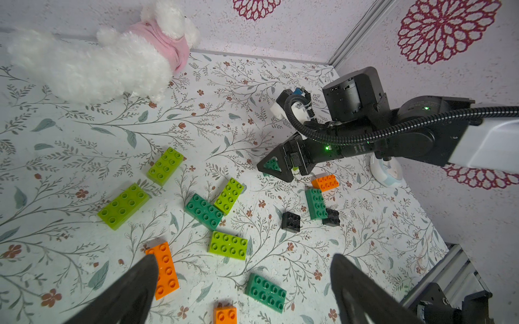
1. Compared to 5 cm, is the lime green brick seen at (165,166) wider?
No
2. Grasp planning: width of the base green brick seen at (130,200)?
3.5 cm, roughly.
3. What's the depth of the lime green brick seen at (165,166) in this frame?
Looks like 32.4 cm.
